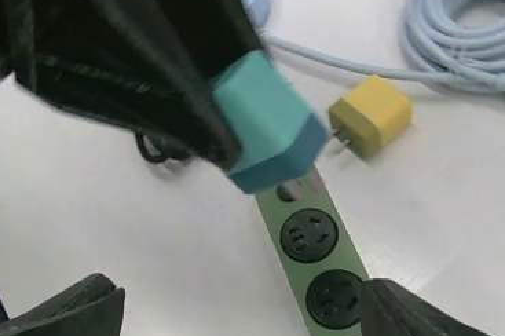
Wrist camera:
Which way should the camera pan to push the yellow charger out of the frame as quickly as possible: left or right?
Left
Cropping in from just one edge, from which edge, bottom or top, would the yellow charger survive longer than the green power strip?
Bottom
